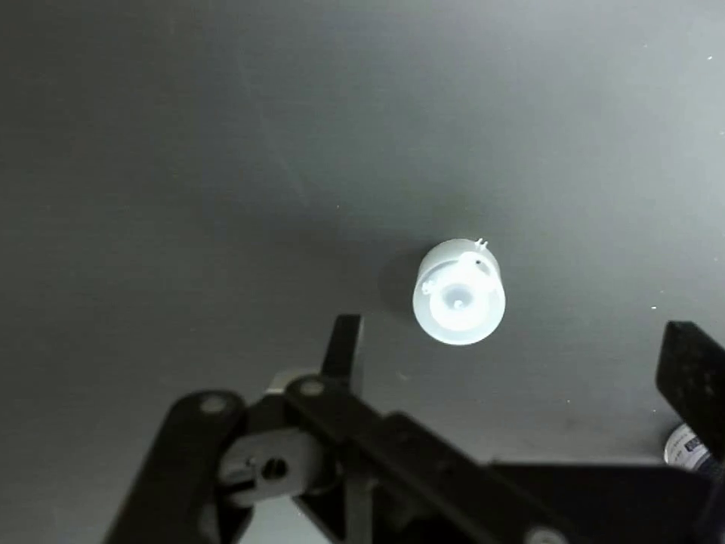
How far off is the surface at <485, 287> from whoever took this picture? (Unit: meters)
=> ~0.349 meters
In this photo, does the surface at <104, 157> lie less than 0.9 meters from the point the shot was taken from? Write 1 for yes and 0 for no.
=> 1
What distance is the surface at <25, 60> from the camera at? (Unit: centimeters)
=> ~40.5 centimeters
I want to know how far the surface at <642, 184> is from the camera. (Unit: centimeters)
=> ~36.2 centimeters
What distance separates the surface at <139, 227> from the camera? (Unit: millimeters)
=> ~430 millimeters
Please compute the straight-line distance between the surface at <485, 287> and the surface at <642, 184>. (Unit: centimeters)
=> ~13.1 centimeters
